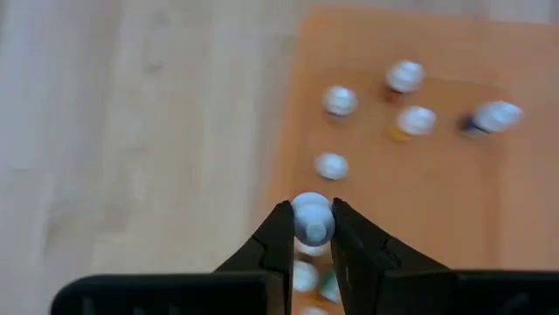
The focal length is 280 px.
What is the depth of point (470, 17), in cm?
23.3
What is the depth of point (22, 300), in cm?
25.2
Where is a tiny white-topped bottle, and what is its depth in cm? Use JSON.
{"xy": [341, 99], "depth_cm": 19.7}
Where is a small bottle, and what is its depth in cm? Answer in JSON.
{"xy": [416, 121], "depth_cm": 19.2}
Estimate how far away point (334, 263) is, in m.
0.091
